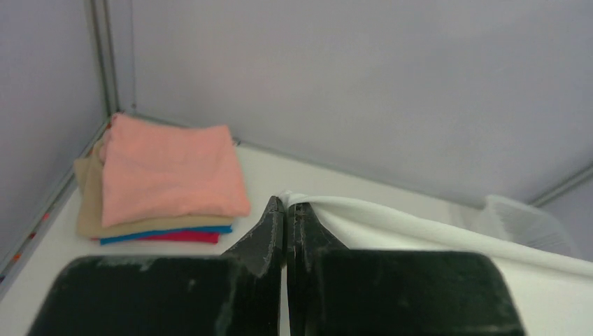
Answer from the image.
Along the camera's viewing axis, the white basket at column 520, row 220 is 86.0 cm out.
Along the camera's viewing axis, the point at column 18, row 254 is 46.8 cm out.
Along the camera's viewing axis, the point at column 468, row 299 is 3.1 cm out.
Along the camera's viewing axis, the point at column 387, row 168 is 84.0 cm out.
